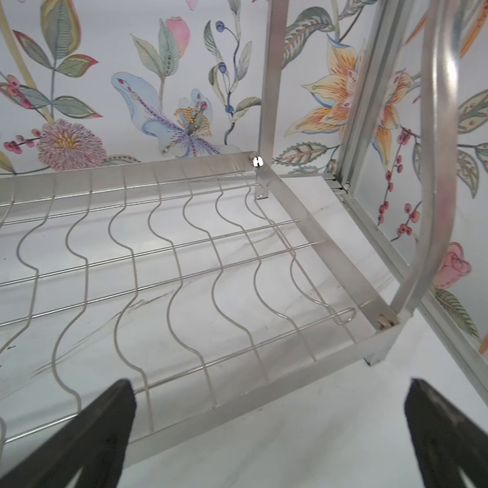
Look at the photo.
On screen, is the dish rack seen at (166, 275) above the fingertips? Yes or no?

Yes.

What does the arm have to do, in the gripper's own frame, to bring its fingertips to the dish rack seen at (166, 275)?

0.105 m to the left / 0.082 m down / 0.187 m forward.

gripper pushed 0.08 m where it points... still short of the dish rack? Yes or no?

Yes.

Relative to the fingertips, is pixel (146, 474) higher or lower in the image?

Lower.

